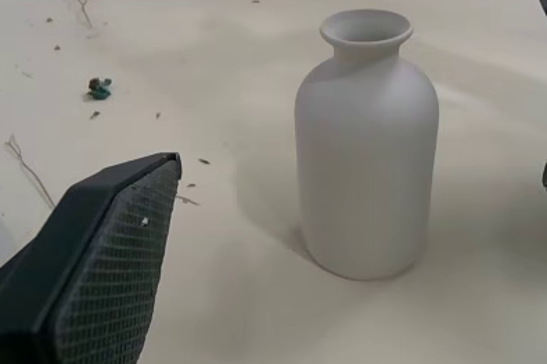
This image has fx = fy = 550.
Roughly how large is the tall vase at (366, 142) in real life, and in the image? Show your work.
Physical size: about 14.1 cm
Opposite edges: (366, 10), (366, 280)
Size in pixels = 280 - 10 = 270 px
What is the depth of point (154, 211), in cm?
9.0
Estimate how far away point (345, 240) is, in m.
0.283
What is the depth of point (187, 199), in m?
0.356
